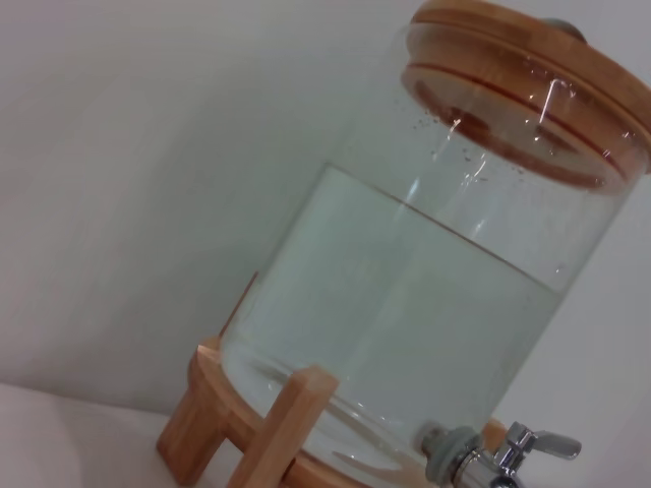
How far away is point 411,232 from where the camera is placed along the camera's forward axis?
0.280m

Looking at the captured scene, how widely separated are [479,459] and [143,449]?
22.9cm

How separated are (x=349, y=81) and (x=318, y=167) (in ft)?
0.211

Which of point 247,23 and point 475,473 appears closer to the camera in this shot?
point 475,473

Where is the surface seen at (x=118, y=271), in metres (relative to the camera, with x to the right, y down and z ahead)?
(-0.135, 0.017, 0.417)

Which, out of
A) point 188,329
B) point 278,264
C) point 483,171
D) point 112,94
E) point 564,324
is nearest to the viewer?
point 483,171

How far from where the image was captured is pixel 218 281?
0.455 m

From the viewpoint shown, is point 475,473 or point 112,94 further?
point 112,94

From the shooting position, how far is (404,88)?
0.298 m

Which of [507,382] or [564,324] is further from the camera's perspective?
[564,324]

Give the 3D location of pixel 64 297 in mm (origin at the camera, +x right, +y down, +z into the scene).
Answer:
(-166, 33, 406)

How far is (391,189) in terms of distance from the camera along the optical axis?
284mm

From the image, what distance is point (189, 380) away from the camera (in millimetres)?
316

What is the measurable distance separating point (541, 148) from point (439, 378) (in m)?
0.114

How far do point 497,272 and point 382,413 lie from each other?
0.280ft

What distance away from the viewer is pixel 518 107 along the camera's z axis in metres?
0.266

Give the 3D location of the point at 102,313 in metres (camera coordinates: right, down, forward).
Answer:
(-0.147, 0.045, 0.423)

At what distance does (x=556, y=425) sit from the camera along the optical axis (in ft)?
2.441

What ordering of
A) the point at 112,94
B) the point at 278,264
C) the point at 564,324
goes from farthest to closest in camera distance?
the point at 564,324 > the point at 112,94 > the point at 278,264

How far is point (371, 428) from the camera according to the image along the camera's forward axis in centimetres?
29.6

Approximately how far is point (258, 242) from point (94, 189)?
0.122 m

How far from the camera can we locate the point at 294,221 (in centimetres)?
32.2

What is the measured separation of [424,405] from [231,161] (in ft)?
0.709
